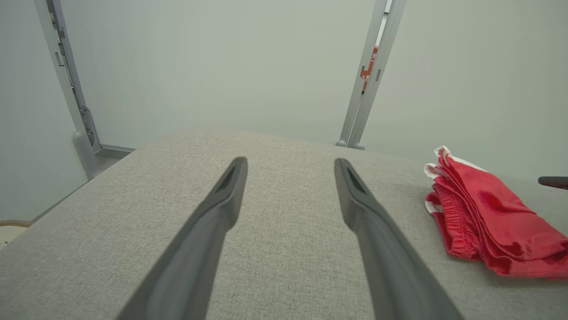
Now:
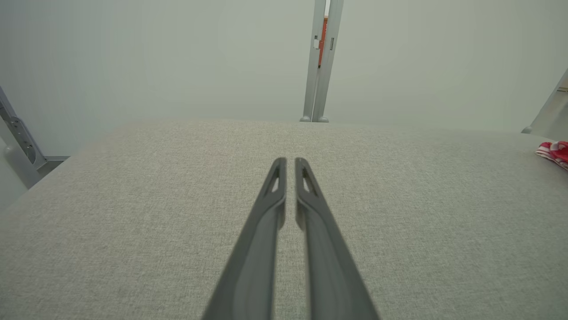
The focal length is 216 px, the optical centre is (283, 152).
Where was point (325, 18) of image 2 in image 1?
[375, 49]
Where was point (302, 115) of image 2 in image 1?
[339, 139]
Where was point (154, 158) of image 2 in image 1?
[211, 162]
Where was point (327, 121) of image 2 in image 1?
[363, 148]
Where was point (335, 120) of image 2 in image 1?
[372, 148]
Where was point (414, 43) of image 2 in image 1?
[462, 82]
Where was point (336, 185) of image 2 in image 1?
hidden
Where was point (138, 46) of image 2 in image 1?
[200, 59]
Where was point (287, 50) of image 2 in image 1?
[334, 76]
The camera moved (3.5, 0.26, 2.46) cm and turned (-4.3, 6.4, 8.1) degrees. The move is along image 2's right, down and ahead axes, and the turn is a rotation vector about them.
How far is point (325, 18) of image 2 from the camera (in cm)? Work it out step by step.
In image 1: (375, 49)
Lens distortion: small
With the camera's turn undone = (375, 49) rotated by (4.3, -6.4, -8.1) degrees = (335, 22)
Parallax in x = 335 - 325 = 10 px
Pixels from centre = 335 - 283 = 52 px
Depth = (focal length * move right - pixels from centre * move ahead) / parallax = (216 * 3.5 - 52 * 2.46) / 10 = (756 - 127.92) / 10 = 628.08 / 10 = 62.8 cm
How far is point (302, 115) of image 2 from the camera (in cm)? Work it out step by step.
In image 1: (339, 139)
Lens distortion: small
With the camera's turn undone = (339, 139) rotated by (4.3, -6.4, -8.1) degrees = (311, 117)
Parallax in x = 311 - 302 = 9 px, too small to triangulate
Estimated depth: about 79.5 cm
